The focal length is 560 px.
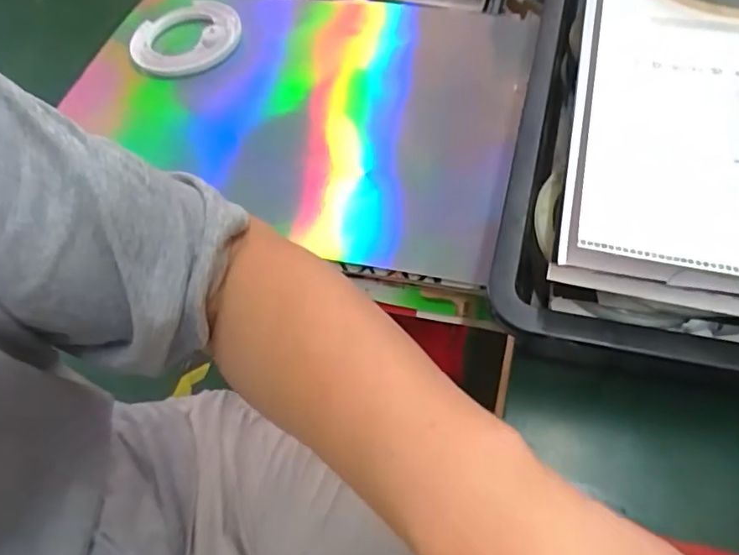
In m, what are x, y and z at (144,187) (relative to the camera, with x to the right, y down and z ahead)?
(-0.109, -0.045, 0.284)

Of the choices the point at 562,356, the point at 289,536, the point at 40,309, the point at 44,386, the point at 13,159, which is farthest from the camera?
the point at 289,536

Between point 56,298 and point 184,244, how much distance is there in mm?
59

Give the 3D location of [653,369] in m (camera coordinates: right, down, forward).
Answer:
(0.175, 0.056, 0.329)

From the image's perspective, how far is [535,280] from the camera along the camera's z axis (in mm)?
364

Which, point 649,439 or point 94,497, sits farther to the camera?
point 94,497

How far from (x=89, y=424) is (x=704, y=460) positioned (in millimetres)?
381

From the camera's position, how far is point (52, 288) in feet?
0.853

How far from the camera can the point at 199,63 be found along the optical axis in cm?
66.4

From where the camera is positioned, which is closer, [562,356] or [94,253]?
[94,253]

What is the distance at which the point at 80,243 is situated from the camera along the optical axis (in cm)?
25.7

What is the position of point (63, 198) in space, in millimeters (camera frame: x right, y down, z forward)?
(-128, -34, 249)

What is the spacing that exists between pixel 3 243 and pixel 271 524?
0.295 m

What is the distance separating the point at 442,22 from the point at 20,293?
0.569 m

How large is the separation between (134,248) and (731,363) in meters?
0.290

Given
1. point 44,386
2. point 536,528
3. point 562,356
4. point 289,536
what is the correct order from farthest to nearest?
point 289,536 → point 562,356 → point 44,386 → point 536,528

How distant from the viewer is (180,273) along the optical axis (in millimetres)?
286

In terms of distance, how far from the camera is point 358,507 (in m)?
0.428

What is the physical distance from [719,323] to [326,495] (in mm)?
301

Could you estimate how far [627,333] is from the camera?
276mm

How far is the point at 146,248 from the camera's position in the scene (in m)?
0.278

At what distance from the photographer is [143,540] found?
0.377 m

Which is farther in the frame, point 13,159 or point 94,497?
point 94,497
